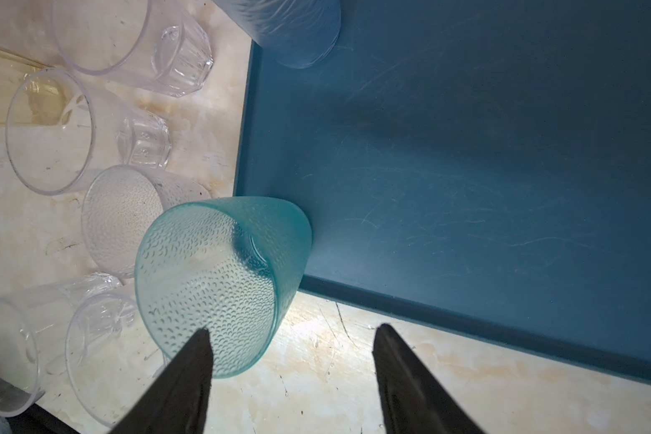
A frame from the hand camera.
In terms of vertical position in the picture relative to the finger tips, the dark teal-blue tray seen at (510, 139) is further up.
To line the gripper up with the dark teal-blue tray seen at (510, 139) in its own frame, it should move 15 centimeters to the right and 3 centimeters up.
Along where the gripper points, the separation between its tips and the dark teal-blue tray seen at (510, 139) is 13 centimeters.
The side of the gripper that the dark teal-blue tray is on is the right.
